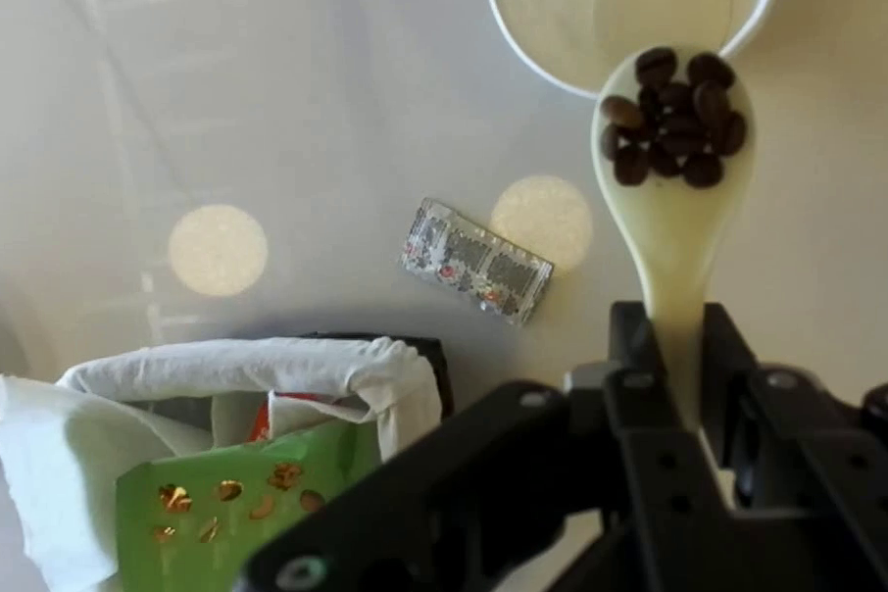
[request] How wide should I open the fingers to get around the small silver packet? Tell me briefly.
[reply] That'd be about 1.4 inches.
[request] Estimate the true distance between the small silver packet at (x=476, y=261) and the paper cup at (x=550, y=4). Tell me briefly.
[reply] Just about 5.2 inches.
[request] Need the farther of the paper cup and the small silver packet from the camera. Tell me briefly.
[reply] I'd go with the small silver packet.
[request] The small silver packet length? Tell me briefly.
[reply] It measures roughly 3.0 inches.
